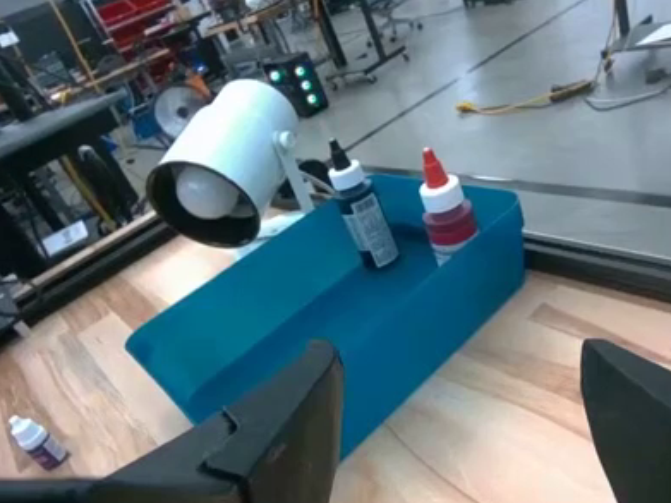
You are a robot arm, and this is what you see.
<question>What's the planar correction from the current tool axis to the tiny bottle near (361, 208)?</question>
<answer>Left: 0.05 m; down: 0.07 m</answer>
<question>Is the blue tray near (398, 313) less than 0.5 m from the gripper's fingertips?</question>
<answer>Yep</answer>
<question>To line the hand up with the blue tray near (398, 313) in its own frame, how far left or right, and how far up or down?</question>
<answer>Left: 0.02 m; down: 0.09 m</answer>
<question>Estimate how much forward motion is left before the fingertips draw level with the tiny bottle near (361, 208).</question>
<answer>~0.36 m</answer>
